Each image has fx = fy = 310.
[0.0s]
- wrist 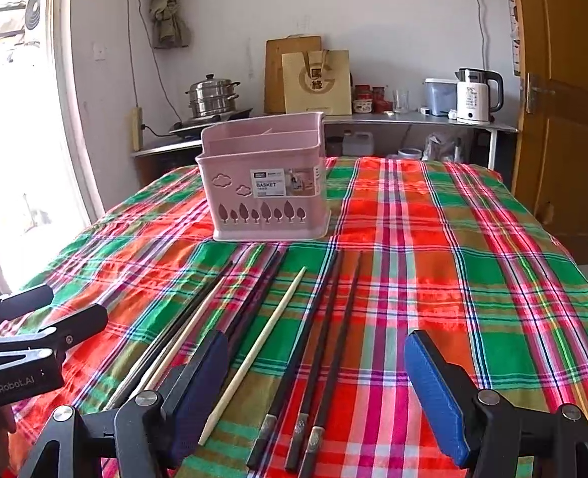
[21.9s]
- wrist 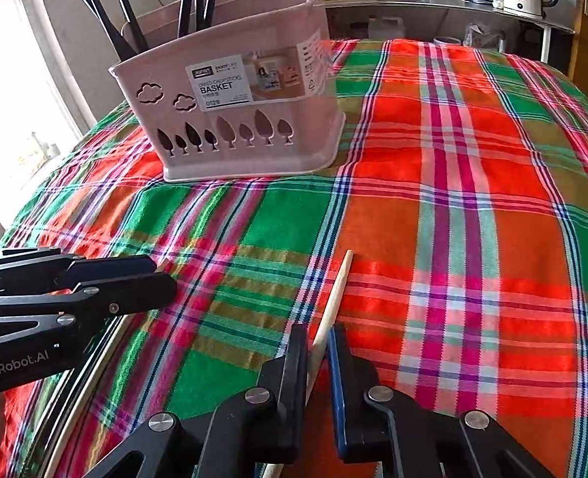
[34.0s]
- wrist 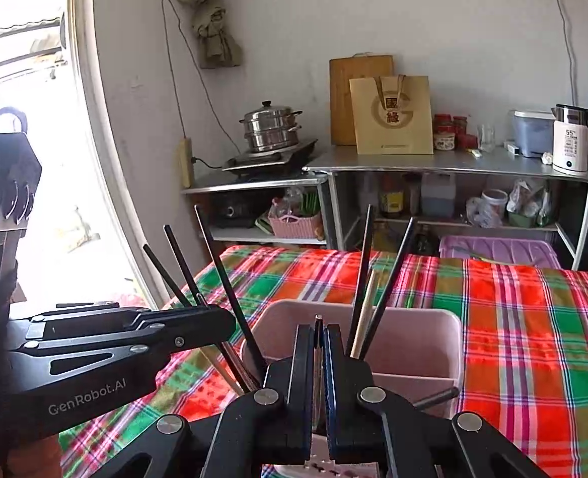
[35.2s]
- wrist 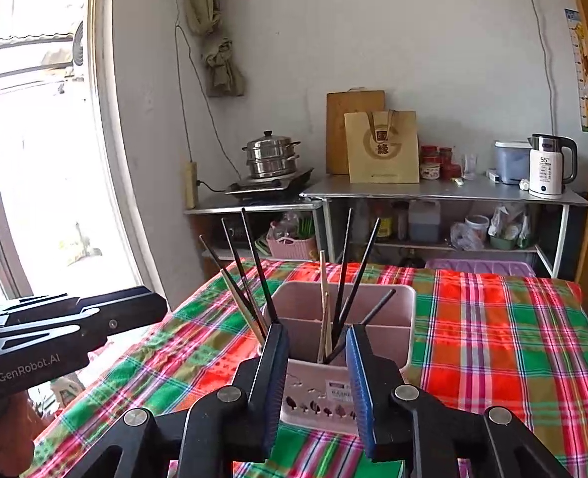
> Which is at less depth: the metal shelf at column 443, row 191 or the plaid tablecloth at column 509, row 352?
the plaid tablecloth
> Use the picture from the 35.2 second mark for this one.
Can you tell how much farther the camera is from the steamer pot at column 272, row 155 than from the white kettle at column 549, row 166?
60.9 cm
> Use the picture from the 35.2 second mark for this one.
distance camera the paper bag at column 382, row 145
123.6 cm
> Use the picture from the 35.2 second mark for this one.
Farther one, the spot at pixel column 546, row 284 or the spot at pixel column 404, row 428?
the spot at pixel column 546, row 284
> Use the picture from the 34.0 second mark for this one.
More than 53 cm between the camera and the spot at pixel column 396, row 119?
yes
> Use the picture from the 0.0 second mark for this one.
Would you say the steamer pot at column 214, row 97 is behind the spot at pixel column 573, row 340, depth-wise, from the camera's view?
yes
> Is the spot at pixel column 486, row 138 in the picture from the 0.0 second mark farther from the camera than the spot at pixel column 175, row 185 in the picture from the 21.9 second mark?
yes
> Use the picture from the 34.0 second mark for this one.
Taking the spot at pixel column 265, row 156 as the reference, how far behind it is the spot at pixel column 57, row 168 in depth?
119.4 cm
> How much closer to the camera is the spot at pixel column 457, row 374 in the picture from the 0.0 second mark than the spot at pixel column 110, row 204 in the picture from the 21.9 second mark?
16.2 cm
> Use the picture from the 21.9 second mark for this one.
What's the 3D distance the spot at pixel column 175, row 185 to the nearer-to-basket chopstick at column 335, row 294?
15.7 cm
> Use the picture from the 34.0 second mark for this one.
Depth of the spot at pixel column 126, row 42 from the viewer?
100.3 cm
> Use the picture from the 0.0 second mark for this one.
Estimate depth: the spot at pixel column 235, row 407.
18.0 cm
